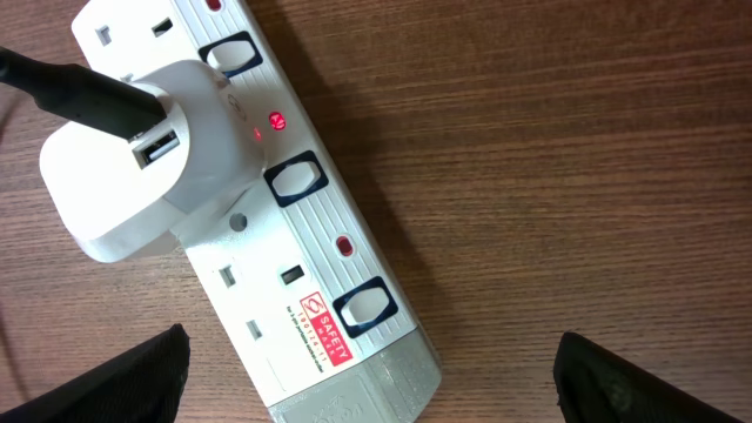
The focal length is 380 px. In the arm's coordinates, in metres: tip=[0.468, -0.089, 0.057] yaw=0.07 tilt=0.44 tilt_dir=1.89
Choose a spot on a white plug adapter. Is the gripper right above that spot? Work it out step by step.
White plug adapter: pixel (134, 176)
Where the gripper would land: (386, 307)
Offset right in the picture ~ -0.071 m
Offset up in the picture ~ 0.044 m
Picture right, in the arm's axes = (cos(yaw), sin(yaw)) = (cos(0.07), sin(0.07)) = (0.998, 0.070)
Picture up, in the arm's axes = (-sin(yaw), cos(yaw)) = (-0.070, 0.998)
Move = offset right * picture right + offset up * picture up = -0.071 * (0.998, 0.070) + 0.044 * (-0.070, 0.998) = (-0.074, 0.039) m
Target = tip + move = (0.468, -0.089) + (-0.074, 0.039) = (0.394, -0.050) m
Length of the move = sqrt((-0.074)**2 + 0.039**2) = 0.084 m
Lined up (within 0.02 m)? 0.084 >= 0.02, so no
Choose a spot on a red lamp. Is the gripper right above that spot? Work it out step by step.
Red lamp: pixel (279, 120)
Where the gripper would land: (386, 307)
Offset right in the picture ~ -0.041 m
Offset up in the picture ~ 0.069 m
Picture right, in the arm's axes = (cos(yaw), sin(yaw)) = (cos(0.07), sin(0.07)) = (0.998, 0.070)
Picture up, in the arm's axes = (-sin(yaw), cos(yaw)) = (-0.070, 0.998)
Move = offset right * picture right + offset up * picture up = -0.041 * (0.998, 0.070) + 0.069 * (-0.070, 0.998) = (-0.046, 0.066) m
Target = tip + move = (0.468, -0.089) + (-0.046, 0.066) = (0.422, -0.023) m
Length of the move = sqrt((-0.046)**2 + 0.066**2) = 0.080 m
Lined up (within 0.02 m)? 0.080 >= 0.02, so no
